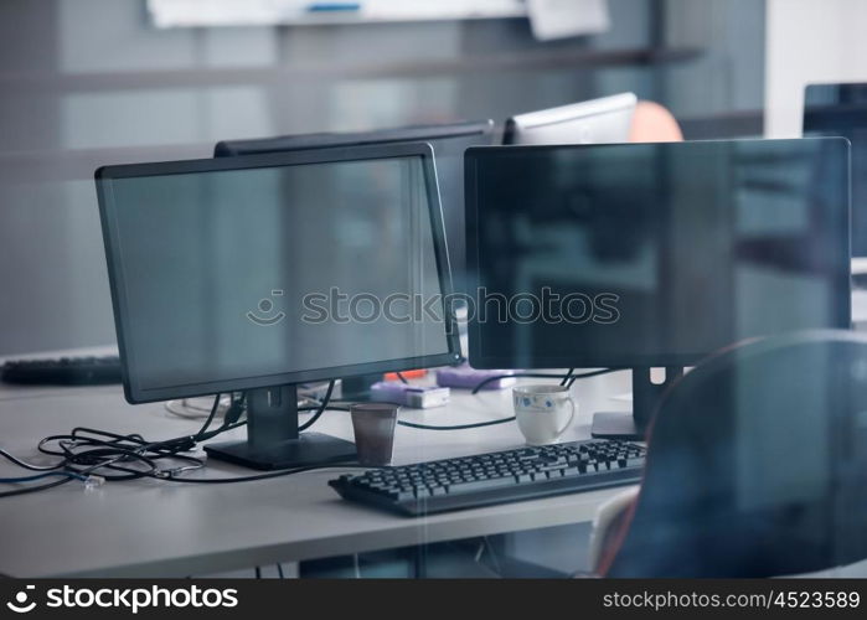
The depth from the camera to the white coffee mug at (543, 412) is 250.9 centimeters.
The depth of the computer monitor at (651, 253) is 257.4 centimeters.
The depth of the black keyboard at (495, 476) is 228.7 centimeters.
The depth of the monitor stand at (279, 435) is 250.8 centimeters.
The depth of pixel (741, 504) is 206.2 centimeters.
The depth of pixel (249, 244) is 246.2 centimeters.
